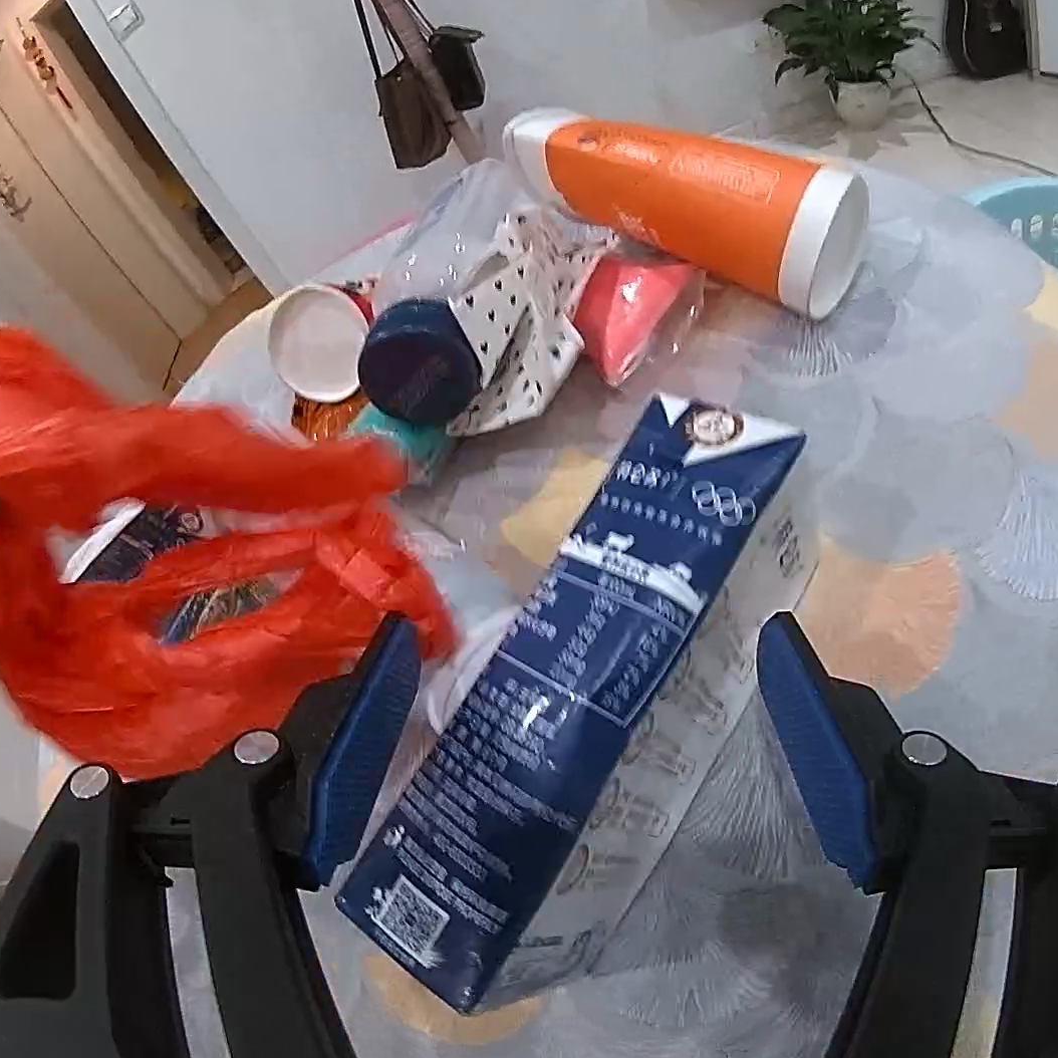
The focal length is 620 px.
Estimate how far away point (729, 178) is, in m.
0.17
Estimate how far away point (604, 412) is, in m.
0.22
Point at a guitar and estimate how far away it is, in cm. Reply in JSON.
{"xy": [988, 46], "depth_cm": 155.9}
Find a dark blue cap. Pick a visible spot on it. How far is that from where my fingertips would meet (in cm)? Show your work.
Where the fingertips would meet: at (600, 644), depth ≈ 12.9 cm
Dark blue cap: at (420, 363), depth ≈ 18.2 cm
Forward = object depth - fingertip depth = 18.2 - 12.9 = 5.3 cm
Right of the fingertips ≈ -5.5 cm
Down from the fingertips ≈ -7.0 cm
Total distance = sqrt(forward^2 + right^2 + down^2) = sqrt(5.3^2 + (-5.5)^2 + (-7.0)^2) = 10.4 cm
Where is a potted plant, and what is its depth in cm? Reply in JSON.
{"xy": [843, 32], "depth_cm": 134.8}
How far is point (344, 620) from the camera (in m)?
0.12
